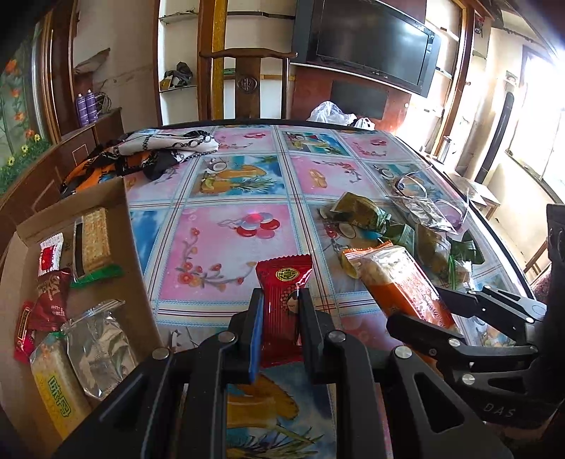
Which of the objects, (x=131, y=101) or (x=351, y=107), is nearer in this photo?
(x=131, y=101)

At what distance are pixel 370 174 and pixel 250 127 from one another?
29.8 cm

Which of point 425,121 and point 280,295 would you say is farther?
point 425,121

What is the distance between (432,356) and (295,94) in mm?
1603

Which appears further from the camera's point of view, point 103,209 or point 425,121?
point 425,121

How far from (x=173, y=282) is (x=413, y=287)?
0.629ft

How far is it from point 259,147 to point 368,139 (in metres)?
0.286

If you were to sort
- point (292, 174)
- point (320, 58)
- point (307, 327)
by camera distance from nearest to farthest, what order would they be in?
1. point (307, 327)
2. point (292, 174)
3. point (320, 58)

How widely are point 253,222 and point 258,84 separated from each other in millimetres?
940

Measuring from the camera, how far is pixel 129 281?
158 mm

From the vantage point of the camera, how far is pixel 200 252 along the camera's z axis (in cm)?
19.8

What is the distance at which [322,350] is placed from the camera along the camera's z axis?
7.4cm

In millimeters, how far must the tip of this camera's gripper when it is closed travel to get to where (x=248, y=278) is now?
61

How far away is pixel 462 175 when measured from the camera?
1.948m

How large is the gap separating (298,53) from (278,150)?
3.799 ft

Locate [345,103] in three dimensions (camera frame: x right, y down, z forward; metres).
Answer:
(0.490, -1.025, 1.381)

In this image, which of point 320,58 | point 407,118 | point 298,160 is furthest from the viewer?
point 407,118

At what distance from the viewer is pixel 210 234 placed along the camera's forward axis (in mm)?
216

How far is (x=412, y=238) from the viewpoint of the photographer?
0.199 meters

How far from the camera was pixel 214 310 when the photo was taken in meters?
0.160

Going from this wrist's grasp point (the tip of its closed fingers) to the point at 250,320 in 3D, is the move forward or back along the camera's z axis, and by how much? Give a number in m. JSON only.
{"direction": "back", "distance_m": 0.041}

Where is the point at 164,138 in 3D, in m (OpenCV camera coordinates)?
(-0.196, -0.166, 0.297)

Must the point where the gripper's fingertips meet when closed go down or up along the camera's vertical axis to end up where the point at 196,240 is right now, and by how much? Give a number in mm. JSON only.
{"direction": "up", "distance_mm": 32}

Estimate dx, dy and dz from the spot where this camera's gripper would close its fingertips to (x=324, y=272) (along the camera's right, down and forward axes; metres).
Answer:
(0.039, -0.003, 0.064)

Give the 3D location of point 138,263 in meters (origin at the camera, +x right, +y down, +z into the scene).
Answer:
(-0.106, 0.019, 0.136)

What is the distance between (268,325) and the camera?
106mm

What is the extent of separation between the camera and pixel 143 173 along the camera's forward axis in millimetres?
279
